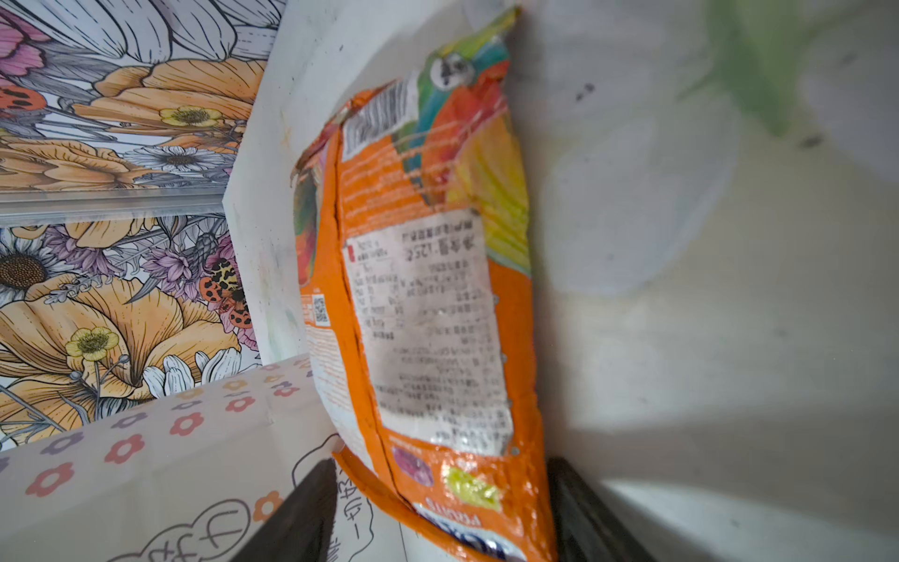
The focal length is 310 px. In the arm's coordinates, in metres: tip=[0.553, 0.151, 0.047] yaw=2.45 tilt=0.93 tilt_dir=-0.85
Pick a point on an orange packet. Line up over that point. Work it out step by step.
Orange packet: pixel (427, 292)
Where the gripper would land: (439, 476)
Error right in the picture: about -0.006 m
Error up in the picture: about 0.053 m
Picture right, in the arm's axes = (cos(yaw), sin(yaw)) = (cos(2.45), sin(2.45)) = (-0.770, 0.638)
Picture up, in the arm's axes = (-sin(yaw), cos(yaw)) = (-0.638, -0.770)
Move = error right * picture right + error up * picture up = -0.006 * (-0.770, 0.638) + 0.053 * (-0.638, -0.770) = (-0.029, -0.045) m
Target = tip + move = (0.553, 0.151) + (-0.029, -0.045) = (0.524, 0.106) m
Distance to move = sqrt((-0.029)^2 + (-0.045)^2) = 0.054 m
Already lined up (within 0.02 m)? 0.054 >= 0.02, so no
